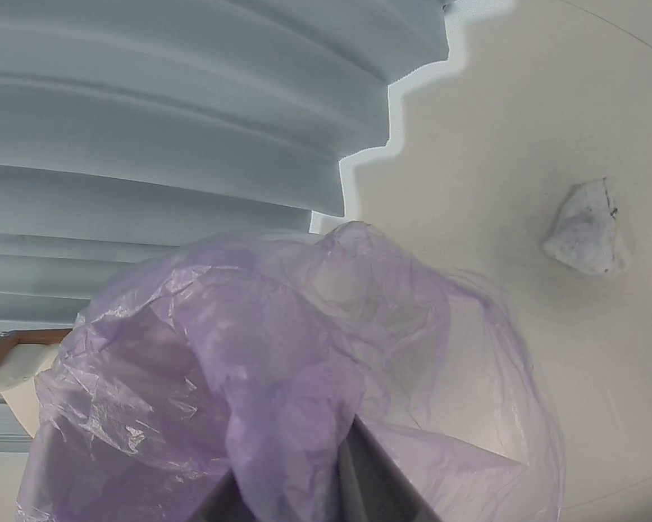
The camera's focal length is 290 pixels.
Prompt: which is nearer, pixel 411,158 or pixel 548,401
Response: pixel 548,401

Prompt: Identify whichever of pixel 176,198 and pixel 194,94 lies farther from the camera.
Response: pixel 176,198

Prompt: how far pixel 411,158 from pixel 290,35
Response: 0.311 m

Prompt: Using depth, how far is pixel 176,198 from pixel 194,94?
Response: 0.225 m

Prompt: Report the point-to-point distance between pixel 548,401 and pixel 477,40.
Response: 0.592 m

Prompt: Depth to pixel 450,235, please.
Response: 0.475 m

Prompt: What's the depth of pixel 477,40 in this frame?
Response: 0.411 m

